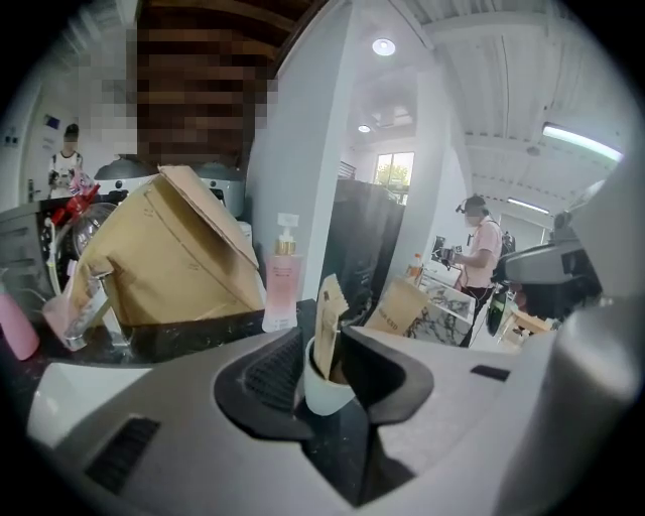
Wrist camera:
Tell me the distance between the spot at pixel <433, 276> and the spot at pixel <262, 133>. Report lengths in centimeters. Tell me briefly.
=> Roughly 225.2 cm.
Distance from the spot at pixel <289, 201> to the spot at pixel <259, 174>? Report lengths in centimeters. Tell me briefly.
=> About 91.5 cm.
Where along the depth axis is the spot at pixel <259, 242>, counting from the camera? Report lengths in centimeters. Tell me briefly.
=> 139.1 cm from the camera.
Give the range difference of the spot at pixel <358, 280> relative to the spot at pixel <289, 201>. Report lengths in centimeters. Tell me briefly.
=> 20.6 cm farther.
Any idea how far the spot at pixel <358, 280> is from the spot at pixel <234, 234>? Report lengths in centimeters. Tell me briefly.
=> Best guess: 88.2 cm.
From the camera, how far is the spot at pixel <259, 174>? Report lengths in centimeters. Tell me briefly.
=> I'd estimate 140.8 cm.
